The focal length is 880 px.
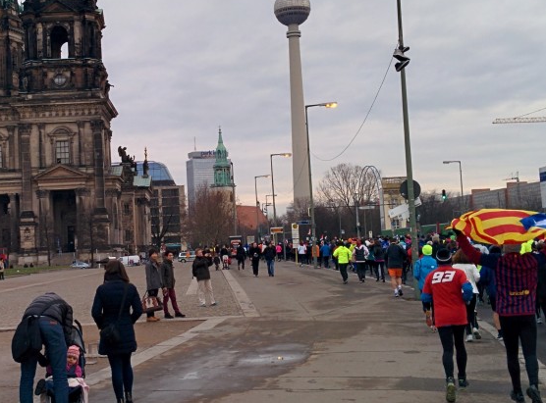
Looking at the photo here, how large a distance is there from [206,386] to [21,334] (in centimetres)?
317

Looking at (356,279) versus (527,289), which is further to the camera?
(356,279)

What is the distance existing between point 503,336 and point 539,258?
5.08 m

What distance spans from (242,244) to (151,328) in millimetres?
48134

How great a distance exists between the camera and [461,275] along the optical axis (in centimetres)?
996

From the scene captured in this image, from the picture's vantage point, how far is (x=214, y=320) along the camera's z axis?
20.6m

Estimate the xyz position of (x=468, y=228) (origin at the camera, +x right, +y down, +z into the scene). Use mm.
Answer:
(4023, 565, 18588)

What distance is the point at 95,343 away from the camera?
16.0 meters

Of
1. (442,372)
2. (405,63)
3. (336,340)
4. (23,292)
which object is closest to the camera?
(442,372)

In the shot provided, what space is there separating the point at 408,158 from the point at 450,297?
15613 millimetres

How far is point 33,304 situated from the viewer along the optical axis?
27.7 feet

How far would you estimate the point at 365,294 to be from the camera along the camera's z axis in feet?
90.9

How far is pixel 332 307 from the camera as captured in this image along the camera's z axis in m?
23.0

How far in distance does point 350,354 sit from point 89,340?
5.89 metres

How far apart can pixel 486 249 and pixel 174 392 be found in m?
12.3

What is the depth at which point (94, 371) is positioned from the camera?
12.8 metres

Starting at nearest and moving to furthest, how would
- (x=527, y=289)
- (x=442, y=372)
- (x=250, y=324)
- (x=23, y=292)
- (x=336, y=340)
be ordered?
(x=527, y=289)
(x=442, y=372)
(x=336, y=340)
(x=250, y=324)
(x=23, y=292)

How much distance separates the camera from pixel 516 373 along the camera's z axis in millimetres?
9232

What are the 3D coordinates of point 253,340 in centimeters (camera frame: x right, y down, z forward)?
(-35, 252, 1600)

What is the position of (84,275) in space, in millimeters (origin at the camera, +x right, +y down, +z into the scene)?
(-12222, 4802, 56519)

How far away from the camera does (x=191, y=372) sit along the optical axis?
484 inches

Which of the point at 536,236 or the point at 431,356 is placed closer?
the point at 431,356

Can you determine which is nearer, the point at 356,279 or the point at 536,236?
the point at 536,236
